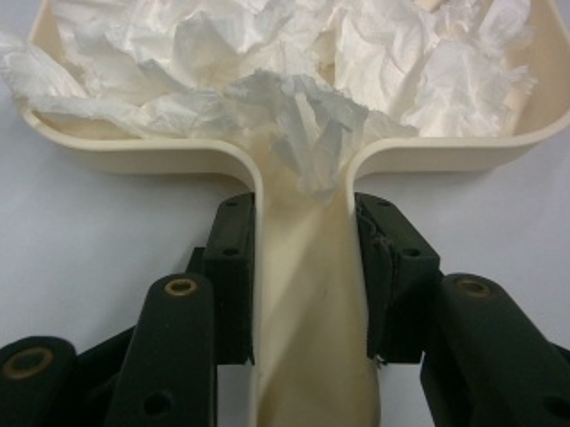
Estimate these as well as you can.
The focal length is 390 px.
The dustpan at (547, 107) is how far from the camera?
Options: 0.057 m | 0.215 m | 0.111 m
0.111 m
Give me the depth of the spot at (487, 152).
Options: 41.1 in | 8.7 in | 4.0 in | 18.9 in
4.0 in
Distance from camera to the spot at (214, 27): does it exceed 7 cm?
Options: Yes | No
Yes
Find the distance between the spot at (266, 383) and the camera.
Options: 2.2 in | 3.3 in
3.3 in
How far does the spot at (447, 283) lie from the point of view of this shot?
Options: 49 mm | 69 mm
69 mm
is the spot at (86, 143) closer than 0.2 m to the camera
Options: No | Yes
Yes
